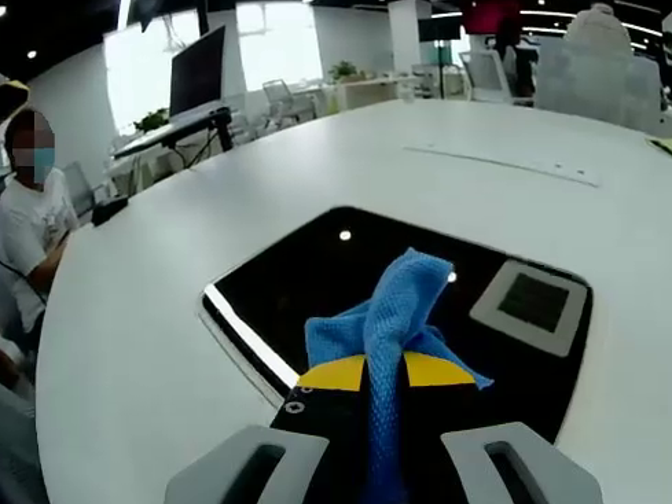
does the camera sit more than 2000 mm from the spot at 242,11
[A] Yes [B] No
A

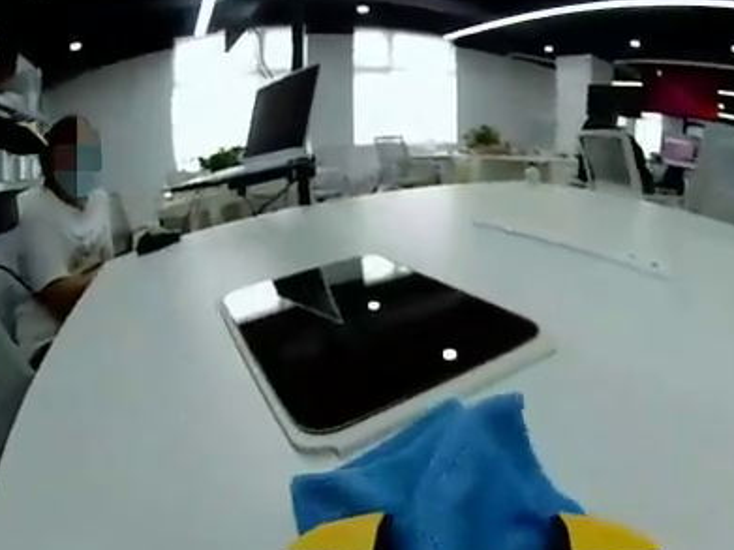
does the camera sit more than 7800 mm from the spot at 519,34
[A] No [B] Yes
A

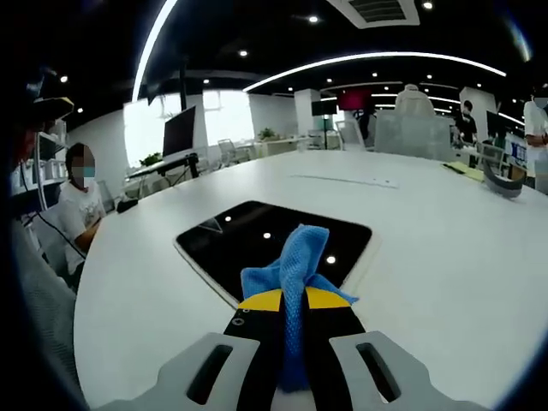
does the camera sit more than 2000 mm from the spot at 164,184
[A] No [B] Yes
B

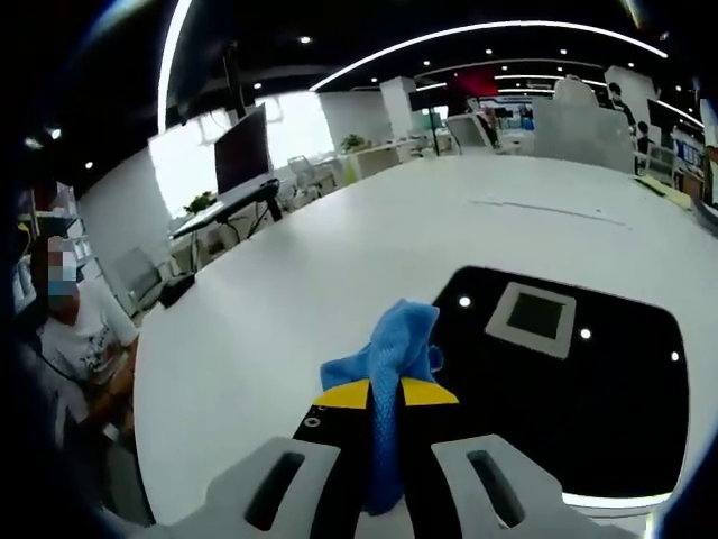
does the camera sit more than 160 mm from the spot at 318,282
[A] No [B] Yes
B

